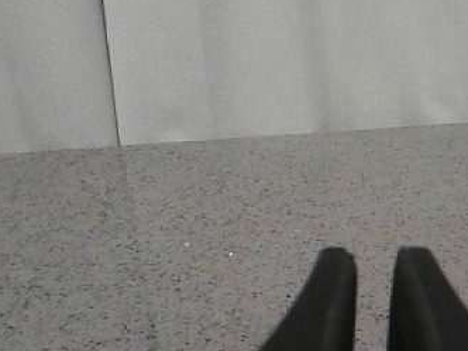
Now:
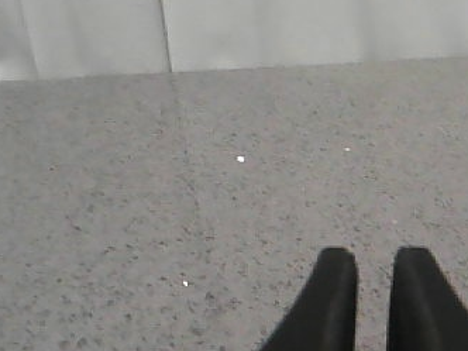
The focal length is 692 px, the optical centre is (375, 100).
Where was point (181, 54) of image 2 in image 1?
[130, 128]
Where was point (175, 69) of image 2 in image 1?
[123, 143]
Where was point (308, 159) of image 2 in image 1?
[256, 244]
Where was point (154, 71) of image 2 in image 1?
[101, 145]
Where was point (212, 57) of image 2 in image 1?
[162, 130]
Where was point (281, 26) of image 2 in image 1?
[233, 98]
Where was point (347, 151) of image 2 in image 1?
[297, 233]
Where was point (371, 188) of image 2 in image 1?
hidden
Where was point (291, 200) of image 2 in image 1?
[237, 291]
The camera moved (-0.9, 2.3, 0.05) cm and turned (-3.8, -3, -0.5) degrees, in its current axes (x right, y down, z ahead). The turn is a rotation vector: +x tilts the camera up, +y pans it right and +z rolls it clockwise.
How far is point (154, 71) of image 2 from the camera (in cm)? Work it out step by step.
In image 1: (101, 145)
Lens distortion: small
Without the rotation = (101, 145) rotated by (3.8, 3, 0.5) degrees = (142, 96)
Disparity in y = 96 - 71 = 25 px
Pixels from centre = 96 - 100 = -4 px
Depth = (focal length * move down - pixels from centre * move ahead) / disparity = (692 * 2.3 - (-4) * 0.05) / 25 = (1591.6 - (-0.2)) / 25 = 1591.8 / 25 = 63.7 cm
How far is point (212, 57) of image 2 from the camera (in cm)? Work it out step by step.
In image 1: (162, 130)
Lens distortion: small
Without the rotation = (162, 130) rotated by (3.8, 3, 0.5) degrees = (201, 82)
Disparity in y = 82 - 57 = 25 px
Pixels from centre = 82 - 100 = -18 px
Depth = (focal length * move down - pixels from centre * move ahead) / disparity = (692 * 2.3 - (-18) * 0.05) / 25 = (1591.6 - (-0.9)) / 25 = 1592.5 / 25 = 63.7 cm
